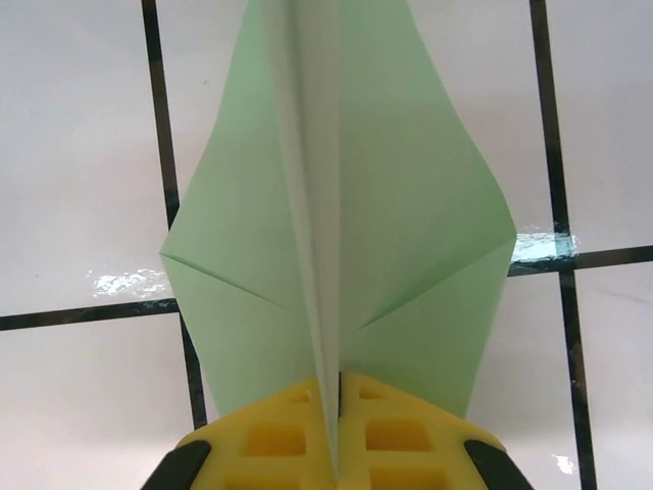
Say the depth of the paper plane at pixel (x=408, y=204). Answer in cm.
Answer: 9.9 cm.
Please compute the straight-line distance between point (x=221, y=393) and the paper plane at pixel (x=408, y=204). Answer in cm.
Answer: 7.0 cm.
Is point (x=626, y=55) in excess of 6 cm from the lens?
Answer: Yes.
In this picture, how far from the camera is point (x=503, y=56)? Answer in cm.
Answer: 10.1 cm.
In three-dimensional space, how far apart are point (x=66, y=332) and point (x=503, y=56)? Answer in cm.
Answer: 13.8 cm.
Looking at this photo, what's the depth of point (x=66, y=332)? Answer in cm.
Answer: 11.2 cm.
Along the viewing direction, how far away is point (x=221, y=393)? Answer in cm.
Answer: 10.8 cm.
